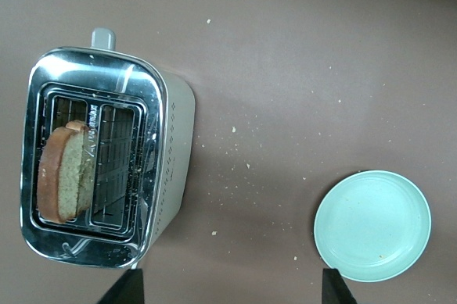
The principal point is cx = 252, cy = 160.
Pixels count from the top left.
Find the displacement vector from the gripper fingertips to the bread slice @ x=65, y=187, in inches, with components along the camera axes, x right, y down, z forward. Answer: (-7.0, -1.4, 5.5)
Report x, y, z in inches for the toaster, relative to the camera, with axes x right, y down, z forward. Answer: (-4.9, -2.3, 12.7)
